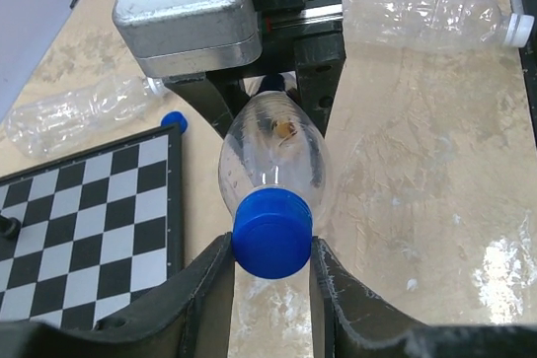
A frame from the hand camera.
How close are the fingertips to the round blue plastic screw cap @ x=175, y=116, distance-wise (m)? 0.358 meters.
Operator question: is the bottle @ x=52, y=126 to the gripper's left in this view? Yes.
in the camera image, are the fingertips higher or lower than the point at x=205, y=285 Higher.
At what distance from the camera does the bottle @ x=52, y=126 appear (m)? 0.471 meters.
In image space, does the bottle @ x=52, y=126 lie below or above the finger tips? Above.
